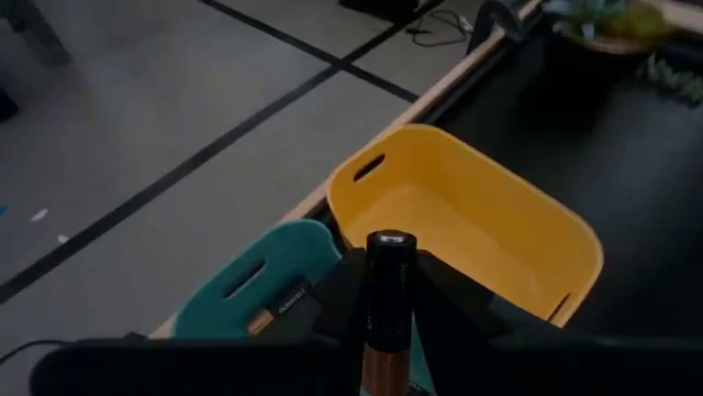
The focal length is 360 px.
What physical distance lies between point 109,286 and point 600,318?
1.328 meters

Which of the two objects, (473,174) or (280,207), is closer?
(473,174)

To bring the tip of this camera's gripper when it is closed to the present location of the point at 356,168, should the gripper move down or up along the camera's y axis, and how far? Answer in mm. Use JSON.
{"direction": "up", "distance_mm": 42}

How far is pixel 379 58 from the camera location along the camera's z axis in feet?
6.308

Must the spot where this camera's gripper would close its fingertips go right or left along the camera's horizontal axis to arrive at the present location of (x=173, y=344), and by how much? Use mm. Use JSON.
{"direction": "left", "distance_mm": 28}

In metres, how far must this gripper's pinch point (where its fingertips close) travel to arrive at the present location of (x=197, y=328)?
0.133

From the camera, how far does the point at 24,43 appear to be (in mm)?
2052

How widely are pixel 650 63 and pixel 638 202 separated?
20.1 cm

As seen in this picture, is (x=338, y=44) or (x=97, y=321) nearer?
(x=97, y=321)

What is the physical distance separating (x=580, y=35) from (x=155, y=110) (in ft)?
5.901

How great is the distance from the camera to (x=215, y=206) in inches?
52.54

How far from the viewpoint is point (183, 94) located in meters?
1.756

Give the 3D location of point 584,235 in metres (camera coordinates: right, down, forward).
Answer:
(0.137, 0.021, 0.208)

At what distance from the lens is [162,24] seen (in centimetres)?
218.1

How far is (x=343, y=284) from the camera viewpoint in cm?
7.9

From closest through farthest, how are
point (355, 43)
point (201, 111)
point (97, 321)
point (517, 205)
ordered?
1. point (517, 205)
2. point (97, 321)
3. point (201, 111)
4. point (355, 43)

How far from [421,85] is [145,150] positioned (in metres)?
1.310

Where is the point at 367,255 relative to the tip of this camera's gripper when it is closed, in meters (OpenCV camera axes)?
(-0.006, -0.003, -0.007)

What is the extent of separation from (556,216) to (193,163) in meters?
1.485

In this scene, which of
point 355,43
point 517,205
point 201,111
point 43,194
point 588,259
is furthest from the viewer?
point 355,43

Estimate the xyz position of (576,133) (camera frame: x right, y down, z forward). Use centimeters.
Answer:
(21.8, -6.6, 34.6)

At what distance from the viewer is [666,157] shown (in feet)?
1.067

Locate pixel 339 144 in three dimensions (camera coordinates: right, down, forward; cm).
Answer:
(-6.0, -24.2, 152.9)

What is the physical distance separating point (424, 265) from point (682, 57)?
49.7 centimetres

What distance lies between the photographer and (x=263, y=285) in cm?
22.5

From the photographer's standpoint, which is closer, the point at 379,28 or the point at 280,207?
the point at 280,207

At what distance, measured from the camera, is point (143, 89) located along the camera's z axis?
70.20 inches
